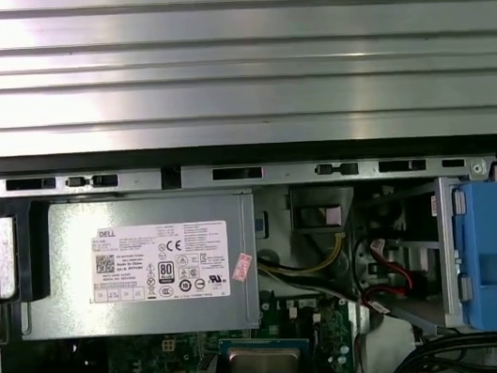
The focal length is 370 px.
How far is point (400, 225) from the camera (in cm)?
28.2
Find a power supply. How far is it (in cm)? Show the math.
Pixel: (141, 265)
Endpoints: (49, 270), (239, 260)
Apparent span = sqrt((239 - 49)^2 + (270 - 260)^2) = 190 px
Real span: about 10.7 cm
Depth = focal length * real span / apparent span = 370 * 10.7 / 190 = 20.8 cm
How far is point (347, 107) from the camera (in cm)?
37.9
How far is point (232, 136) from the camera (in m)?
0.376
